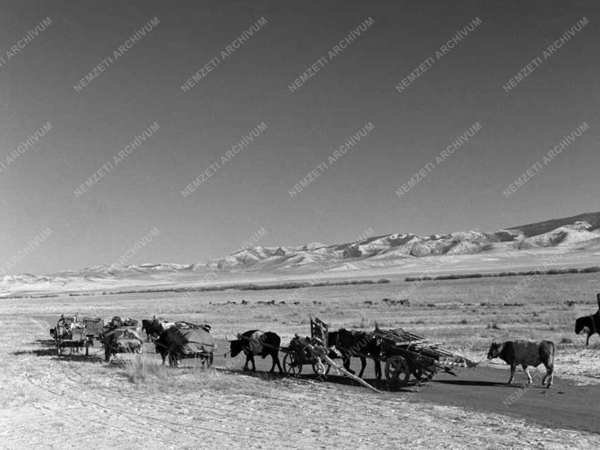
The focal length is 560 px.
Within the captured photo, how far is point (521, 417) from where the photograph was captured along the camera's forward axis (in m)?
10.6

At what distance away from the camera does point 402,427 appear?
9955 millimetres

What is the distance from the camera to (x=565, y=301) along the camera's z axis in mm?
43229

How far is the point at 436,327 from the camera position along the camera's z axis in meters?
28.0

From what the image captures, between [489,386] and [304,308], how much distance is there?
3469 centimetres

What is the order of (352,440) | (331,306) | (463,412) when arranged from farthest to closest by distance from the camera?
(331,306), (463,412), (352,440)

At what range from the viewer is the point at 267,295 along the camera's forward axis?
262 feet

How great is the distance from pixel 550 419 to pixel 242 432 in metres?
5.79

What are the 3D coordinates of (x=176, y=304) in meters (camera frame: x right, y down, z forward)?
(-14.27, 9.18, 65.26)

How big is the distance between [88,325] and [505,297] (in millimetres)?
42062

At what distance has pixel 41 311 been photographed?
187 ft

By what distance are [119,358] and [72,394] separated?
550 cm

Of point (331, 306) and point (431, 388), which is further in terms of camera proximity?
point (331, 306)

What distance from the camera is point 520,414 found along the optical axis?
430 inches

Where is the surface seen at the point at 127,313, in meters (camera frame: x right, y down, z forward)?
(-15.45, 7.90, 50.54)

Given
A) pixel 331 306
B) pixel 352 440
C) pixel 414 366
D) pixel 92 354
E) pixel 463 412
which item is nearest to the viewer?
pixel 352 440

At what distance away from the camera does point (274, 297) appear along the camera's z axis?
247 ft

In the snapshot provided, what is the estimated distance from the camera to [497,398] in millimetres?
12428

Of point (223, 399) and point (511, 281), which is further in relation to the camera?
point (511, 281)

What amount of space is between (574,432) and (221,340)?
58.6ft

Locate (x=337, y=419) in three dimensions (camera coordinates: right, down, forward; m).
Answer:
(0.72, 3.71, 10.65)

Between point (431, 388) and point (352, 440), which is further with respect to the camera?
point (431, 388)

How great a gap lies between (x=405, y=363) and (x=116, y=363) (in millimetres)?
9509
